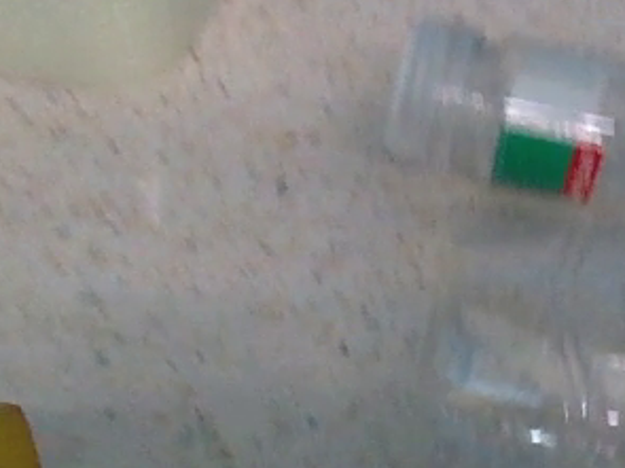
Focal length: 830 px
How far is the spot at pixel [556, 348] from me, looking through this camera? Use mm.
213mm

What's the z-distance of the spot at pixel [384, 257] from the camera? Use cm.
23.2cm

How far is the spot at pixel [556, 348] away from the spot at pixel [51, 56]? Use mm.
177mm

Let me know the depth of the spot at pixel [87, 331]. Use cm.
22.2cm

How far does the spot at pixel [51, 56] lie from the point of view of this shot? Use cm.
26.7cm

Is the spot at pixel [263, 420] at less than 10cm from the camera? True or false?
False

